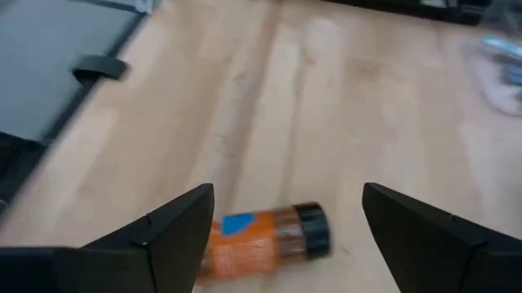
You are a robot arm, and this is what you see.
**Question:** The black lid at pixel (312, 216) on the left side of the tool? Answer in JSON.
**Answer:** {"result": false}

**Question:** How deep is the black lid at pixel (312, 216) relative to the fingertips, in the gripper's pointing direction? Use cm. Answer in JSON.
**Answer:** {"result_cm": 6.5}

